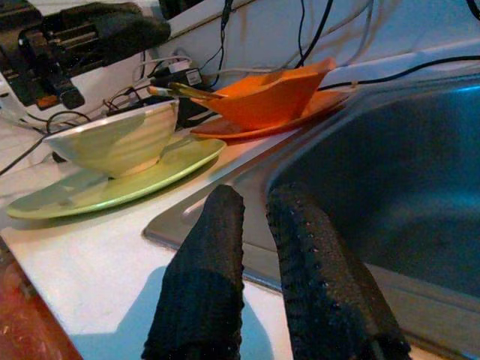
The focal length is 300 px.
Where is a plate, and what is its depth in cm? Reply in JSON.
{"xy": [85, 191], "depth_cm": 33.9}
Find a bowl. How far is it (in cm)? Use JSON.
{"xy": [118, 145], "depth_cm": 31.2}
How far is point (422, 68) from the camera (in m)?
0.452
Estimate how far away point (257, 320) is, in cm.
11.4
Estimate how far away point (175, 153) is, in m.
0.399
